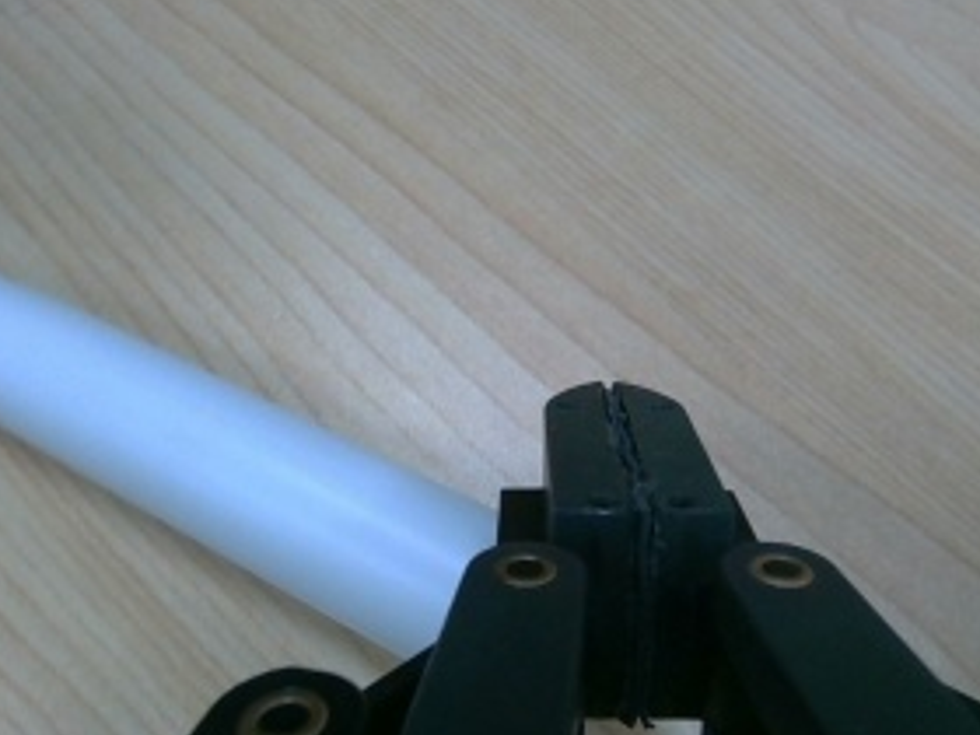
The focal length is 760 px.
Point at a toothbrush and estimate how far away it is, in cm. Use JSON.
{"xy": [306, 509], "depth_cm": 10.2}
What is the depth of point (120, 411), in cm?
12.6
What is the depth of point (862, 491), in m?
0.129
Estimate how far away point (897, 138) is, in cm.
16.5
